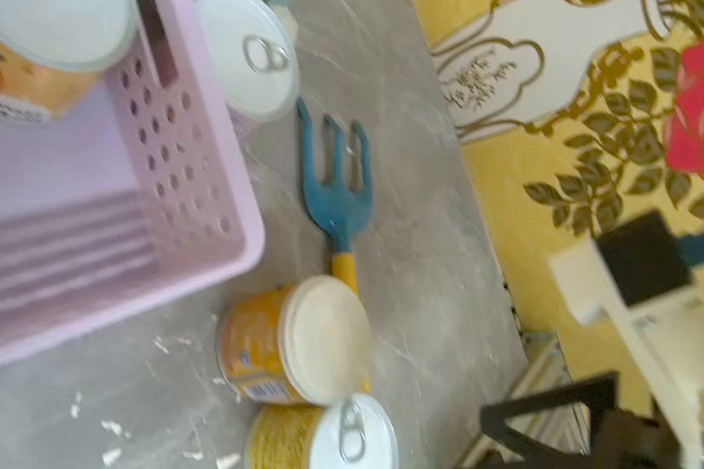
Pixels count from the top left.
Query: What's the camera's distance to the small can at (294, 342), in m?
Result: 0.269 metres
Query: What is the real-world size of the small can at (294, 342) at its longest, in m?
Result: 0.092 metres
